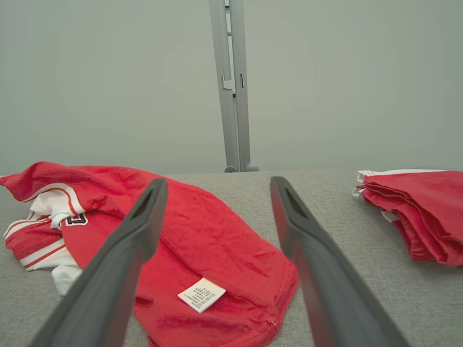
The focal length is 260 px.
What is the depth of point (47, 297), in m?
0.257
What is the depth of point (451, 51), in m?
0.571
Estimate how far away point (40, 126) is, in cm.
82.8
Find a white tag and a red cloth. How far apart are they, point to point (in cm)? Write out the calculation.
White tag: pixel (203, 293), depth ~ 21.6 cm
Red cloth: pixel (212, 249), depth ~ 24.7 cm
Offset in the image plane ~ 2.9 cm
Depth offset = 24.7 - 21.6 = 3.1 cm
Total distance = sqrt(offset in the image plane**2 + depth offset**2) = sqrt(2.9**2 + 3.1**2) = 4.2 cm
